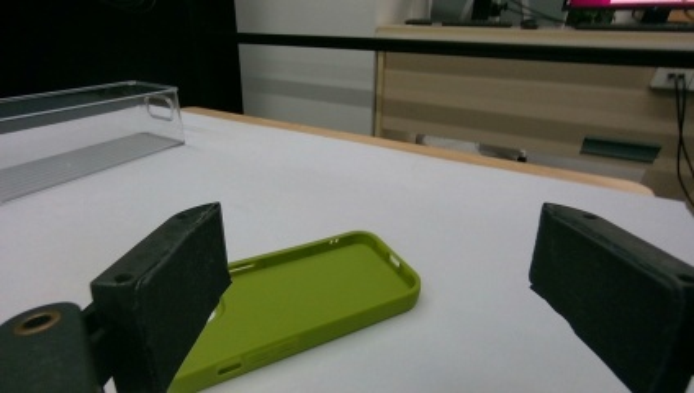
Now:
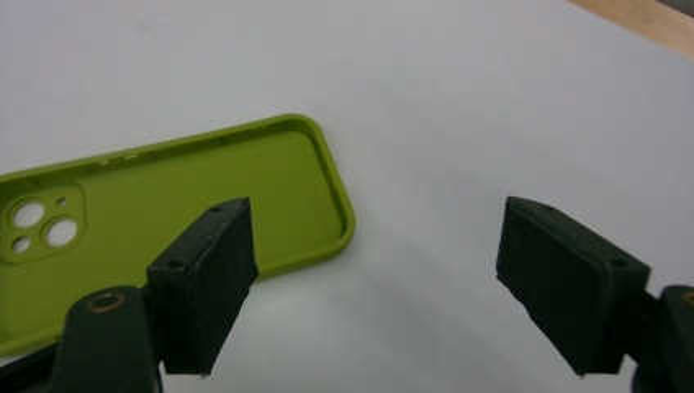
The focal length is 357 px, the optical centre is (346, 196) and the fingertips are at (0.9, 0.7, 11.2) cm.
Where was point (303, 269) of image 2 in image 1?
[387, 320]
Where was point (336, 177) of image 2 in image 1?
[397, 259]
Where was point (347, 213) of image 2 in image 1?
[413, 275]
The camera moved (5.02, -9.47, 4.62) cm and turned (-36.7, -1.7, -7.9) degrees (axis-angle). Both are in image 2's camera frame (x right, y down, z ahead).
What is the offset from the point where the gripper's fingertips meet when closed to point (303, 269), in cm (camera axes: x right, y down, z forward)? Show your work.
Same point in image 1: (387, 320)
Lens distortion: small
Corrected for the turn = (387, 320) rotated by (36.7, 1.7, 7.9) degrees = (396, 89)
Shift in y = 89 - 269 = -180 px
Pixels from centre = 89 - 196 = -107 px
Depth = (focal length * move down - pixels from centre * move ahead) / shift = (357 * (-9.47) - (-107) * 4.62) / (-180) = (-3380.79 - (-494.34)) / (-180) = -2886.45 / (-180) = 16.0 cm
Right of the camera = (x - centre x) * depth / focal length = (303 - 346) * 16.0 / 357 = -1.9 cm
Down from the camera = (y - centre y) * depth / focal length = (269 - 196) * 16.0 / 357 = 3.3 cm
From the fingertips = (right, down, depth) - fingertips = (-1.9, 3.3, 16.0) - (0.9, 0.7, 11.2) = (-2.8, 2.6, 4.8) cm
Between the fingers? no
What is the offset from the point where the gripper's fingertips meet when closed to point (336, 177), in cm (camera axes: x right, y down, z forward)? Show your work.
Same point in image 1: (397, 259)
Lens distortion: small
Corrected for the turn = (397, 259) rotated by (36.7, 1.7, 7.9) degrees = (421, 26)
Shift in y = 26 - 177 = -151 px
Pixels from centre = 26 - 196 = -170 px
Depth = (focal length * move down - pixels from centre * move ahead) / shift = (357 * (-9.47) - (-170) * 4.62) / (-151) = (-3380.79 - (-785.4)) / (-151) = -2595.39 / (-151) = 17.2 cm
Right of the camera = (x - centre x) * depth / focal length = (336 - 346) * 17.2 / 357 = -0.5 cm
Down from the camera = (y - centre y) * depth / focal length = (177 - 196) * 17.2 / 357 = -0.9 cm
From the fingertips = (right, down, depth) - fingertips = (-0.5, -0.9, 17.2) - (0.9, 0.7, 11.2) = (-1.4, -1.6, 6.0) cm
Between the fingers? no
